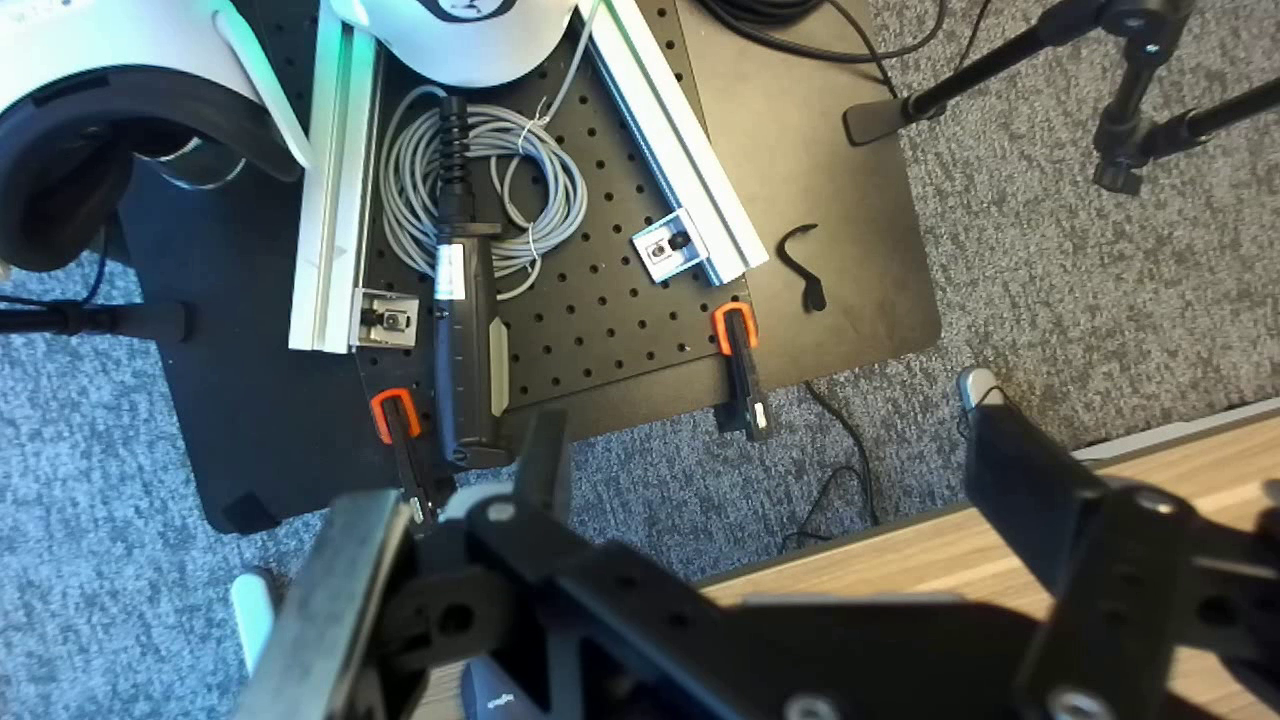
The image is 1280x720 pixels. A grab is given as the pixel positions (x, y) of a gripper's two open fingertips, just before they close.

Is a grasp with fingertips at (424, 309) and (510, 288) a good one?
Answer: Yes

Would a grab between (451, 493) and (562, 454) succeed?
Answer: No

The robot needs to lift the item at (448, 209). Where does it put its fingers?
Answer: [[424, 280], [510, 268]]

